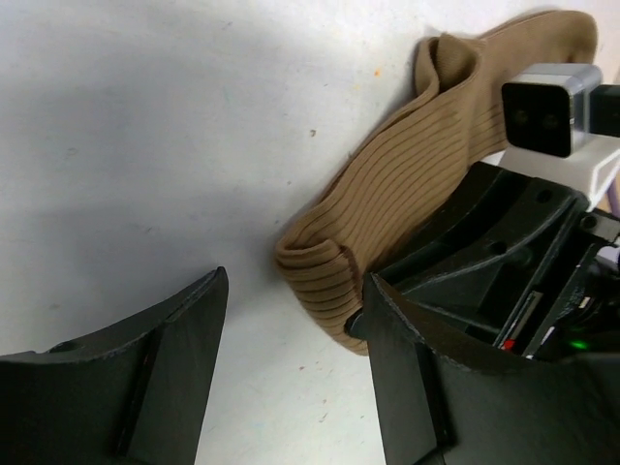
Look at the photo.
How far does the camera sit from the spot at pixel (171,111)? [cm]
11.9 cm

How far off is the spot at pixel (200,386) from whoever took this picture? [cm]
11.7 cm

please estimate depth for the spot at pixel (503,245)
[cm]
17.9 cm

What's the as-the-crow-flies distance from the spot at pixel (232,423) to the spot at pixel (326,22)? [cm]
18.7 cm

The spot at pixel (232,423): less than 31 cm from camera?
yep

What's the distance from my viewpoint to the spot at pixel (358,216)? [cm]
18.2 cm

